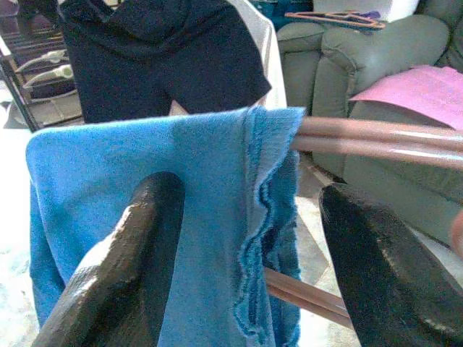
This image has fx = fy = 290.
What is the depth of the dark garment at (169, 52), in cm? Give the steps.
True size ~ 42.4 cm
Edge pixels: (71, 62), (255, 45)
Size in the image = sqrt((255 - 71)**2 + (62 - 45)**2) = 185 px
Distance = focal length * true size / size in the image = 290 * 42.4 / 185 = 66.5 cm
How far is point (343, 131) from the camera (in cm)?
8.4
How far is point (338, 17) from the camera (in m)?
1.03
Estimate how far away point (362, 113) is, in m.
0.92
